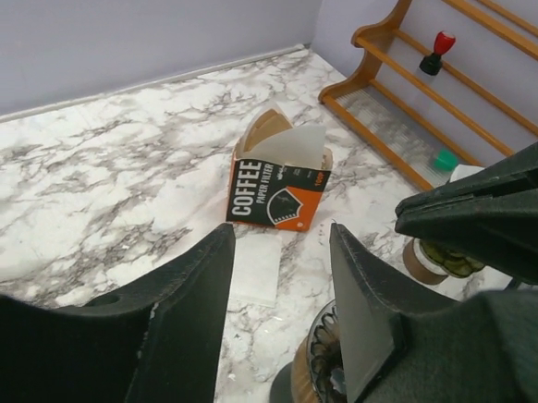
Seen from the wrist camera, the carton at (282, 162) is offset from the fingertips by 16 mm to the left.
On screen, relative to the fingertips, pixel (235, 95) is higher.
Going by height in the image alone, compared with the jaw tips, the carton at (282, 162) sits higher.
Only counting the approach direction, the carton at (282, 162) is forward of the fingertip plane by 271 mm.
